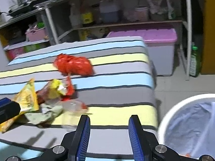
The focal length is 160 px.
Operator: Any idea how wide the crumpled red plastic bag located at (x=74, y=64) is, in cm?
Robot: About 5.0 centimetres.
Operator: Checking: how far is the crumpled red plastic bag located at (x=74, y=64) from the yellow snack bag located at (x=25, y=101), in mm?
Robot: About 152 millimetres.
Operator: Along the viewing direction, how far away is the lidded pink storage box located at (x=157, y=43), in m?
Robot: About 1.010 metres.
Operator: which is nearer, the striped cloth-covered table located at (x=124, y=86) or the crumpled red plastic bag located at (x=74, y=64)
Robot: The striped cloth-covered table.
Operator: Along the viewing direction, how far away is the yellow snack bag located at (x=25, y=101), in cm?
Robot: About 27.9 centimetres.
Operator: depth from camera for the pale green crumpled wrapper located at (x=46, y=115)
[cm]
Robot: About 26.9 centimetres.
